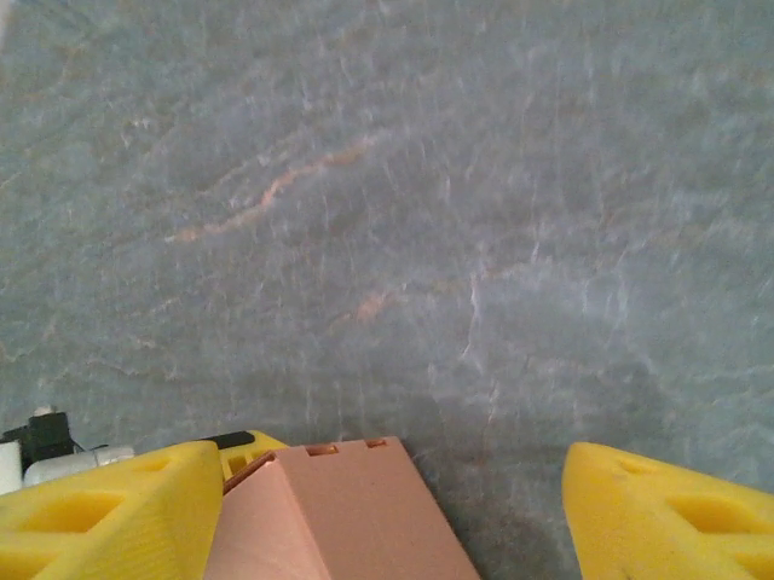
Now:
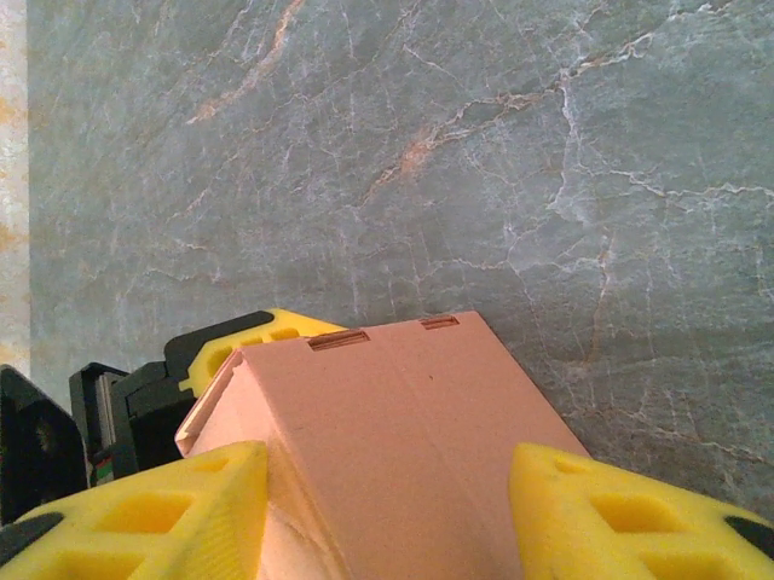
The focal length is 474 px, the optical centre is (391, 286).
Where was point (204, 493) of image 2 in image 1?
on the gripper
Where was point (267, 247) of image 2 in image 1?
[231, 356]
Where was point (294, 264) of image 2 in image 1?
[255, 373]
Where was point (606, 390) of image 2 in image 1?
[490, 484]
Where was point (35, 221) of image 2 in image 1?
out of view
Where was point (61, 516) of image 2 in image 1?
on the gripper
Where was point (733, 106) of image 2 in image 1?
[562, 316]
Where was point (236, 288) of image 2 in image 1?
[191, 387]
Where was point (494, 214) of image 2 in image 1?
[422, 357]
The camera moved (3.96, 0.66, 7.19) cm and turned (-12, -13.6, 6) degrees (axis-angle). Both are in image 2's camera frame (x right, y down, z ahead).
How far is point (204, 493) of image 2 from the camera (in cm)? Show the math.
Same point in image 1: it moves with the camera, so can't triangulate
Depth by eye ≈ 7.0 cm
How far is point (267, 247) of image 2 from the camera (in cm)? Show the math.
Same point in image 1: (231, 356)
Lens distortion: small
With the camera's turn undone = (231, 356) rotated by (12, 13.6, -6) degrees = (353, 265)
Parallax in x = 353 - 267 = 86 px
Pixels from centre = 353 - 391 = -38 px
Depth = (focal length × move right - pixels from centre × move ahead) / parallax = (474 × 3.96 - (-38) × 7.19) / 86 = (1877.04 - (-273.22)) / 86 = 2150.26 / 86 = 25.0 cm
